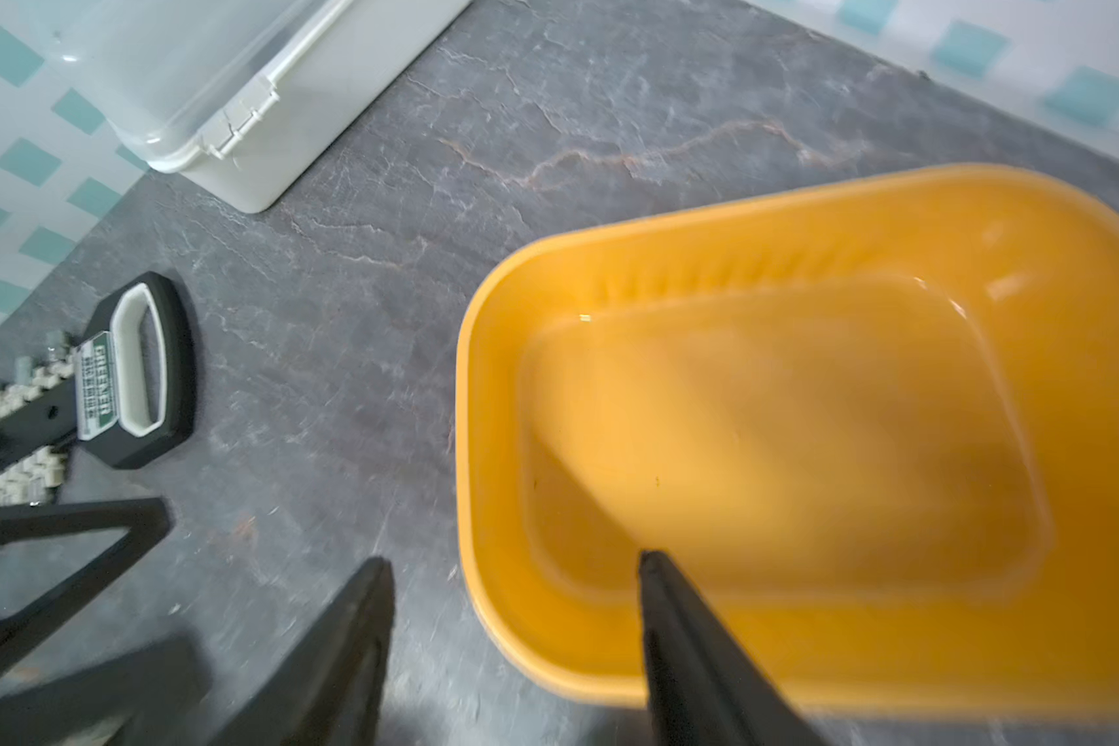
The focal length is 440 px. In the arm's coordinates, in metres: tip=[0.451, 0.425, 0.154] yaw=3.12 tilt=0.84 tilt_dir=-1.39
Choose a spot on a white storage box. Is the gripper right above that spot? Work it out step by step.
White storage box: pixel (230, 60)
Going straight down, the gripper lands at: (571, 549)
Gap right in the picture ≈ -0.189 m
Gap up in the picture ≈ 0.253 m
Picture right, in the arm's axes = (cos(yaw), sin(yaw)) = (cos(3.12), sin(3.12)) = (-1.000, 0.022)
Picture up, in the arm's axes = (-sin(yaw), cos(yaw)) = (-0.022, -1.000)
Move = gap right × picture right + gap up × picture up = -0.189 × (-1.000, 0.022) + 0.253 × (-0.022, -1.000) = (0.183, -0.257) m
Goal = tip + move = (0.451, 0.425) + (0.183, -0.257) = (0.634, 0.168) m
Length of the move = √(0.183² + (-0.257)²) = 0.315 m
Lined up (within 0.02 m)? 0.315 ≥ 0.02, so no
